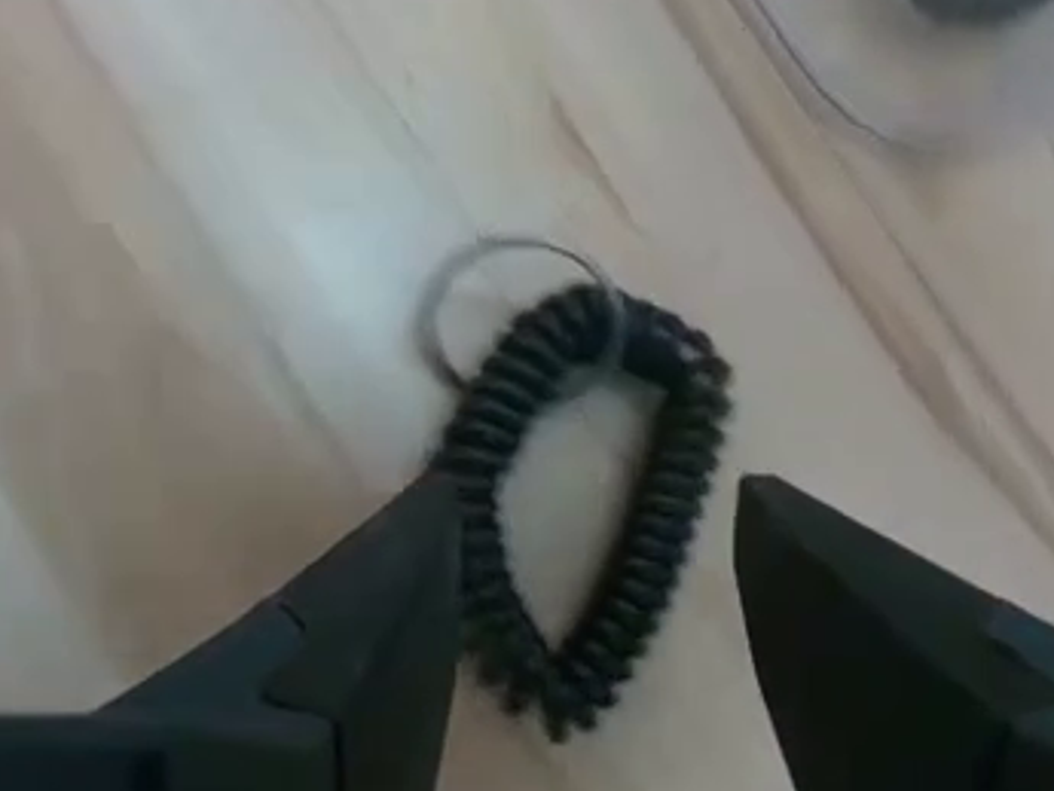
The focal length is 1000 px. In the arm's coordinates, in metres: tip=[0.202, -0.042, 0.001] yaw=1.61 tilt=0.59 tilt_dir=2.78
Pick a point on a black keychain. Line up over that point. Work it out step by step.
Black keychain: pixel (588, 508)
Where the gripper would land: (551, 508)
Offset right in the image ≈ 0.005 m
Offset up in the image ≈ 0.000 m
Image right, in the arm's axes = (cos(yaw), sin(yaw)) = (cos(1.61), sin(1.61)) = (-0.039, 0.999)
Image up, in the arm's axes = (-sin(yaw), cos(yaw)) = (-0.999, -0.039)
Move = offset right * image right + offset up * image up = 0.005 * (-0.039, 0.999) + 0.000 * (-0.999, -0.039) = (0.000, 0.005) m
New position = tip + move = (0.202, -0.042) + (0.000, 0.005) = (0.202, -0.037) m
Distance to move = sqrt(0.000^2 + 0.005^2) = 0.005 m
Lined up to begin with (within 0.02 m)? 0.005 < 0.02, so yes
